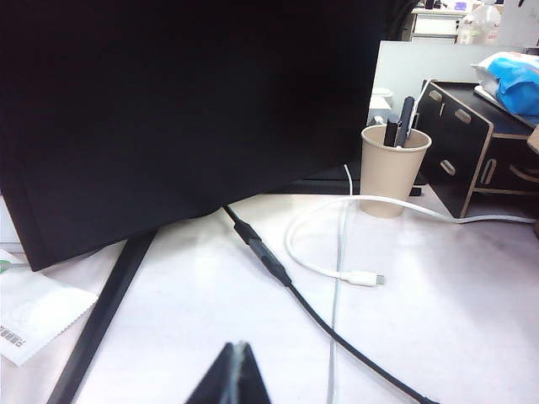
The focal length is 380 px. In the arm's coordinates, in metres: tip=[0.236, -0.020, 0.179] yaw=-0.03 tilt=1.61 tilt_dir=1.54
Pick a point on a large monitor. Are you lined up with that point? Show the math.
Large monitor: at (168, 110)
Where the gripper would land if lowered straight down: below the image
Error right in the image ~ -0.077 m
Error up in the image ~ 0.230 m
Image right, in the arm's axes = (cos(yaw), sin(yaw)) = (cos(-0.03), sin(-0.03)) = (1.000, -0.030)
Image up, in the arm's axes = (-sin(yaw), cos(yaw)) = (0.030, 1.000)
Move = error right * image right + error up * image up = -0.077 * (1.000, -0.030) + 0.230 * (0.030, 1.000) = (-0.070, 0.232) m
Target = tip + move = (0.236, -0.020) + (-0.070, 0.232) = (0.166, 0.212) m
Length of the move = sqrt((-0.070)**2 + 0.232**2) = 0.242 m
Lined up (within 0.02 m)? 0.242 >= 0.02, so no
